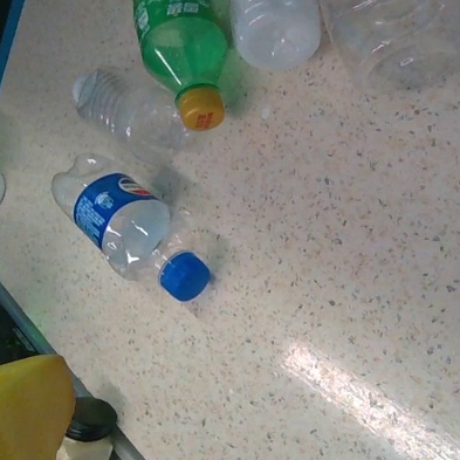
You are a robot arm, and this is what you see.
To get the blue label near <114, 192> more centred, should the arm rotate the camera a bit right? No
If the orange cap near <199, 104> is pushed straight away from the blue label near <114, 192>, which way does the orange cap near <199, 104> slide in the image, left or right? Right
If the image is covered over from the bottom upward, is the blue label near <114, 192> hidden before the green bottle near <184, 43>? Yes
